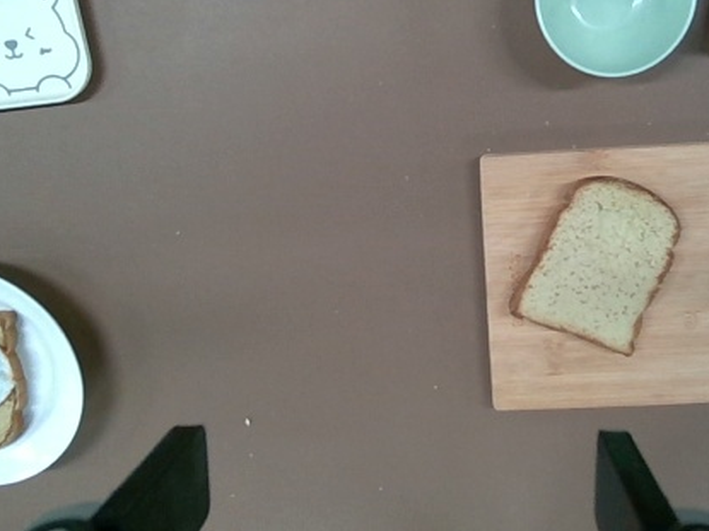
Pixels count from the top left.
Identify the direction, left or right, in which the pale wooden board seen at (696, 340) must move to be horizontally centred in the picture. left
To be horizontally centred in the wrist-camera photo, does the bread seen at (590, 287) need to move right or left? left
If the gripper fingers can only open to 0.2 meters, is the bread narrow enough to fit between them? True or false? true
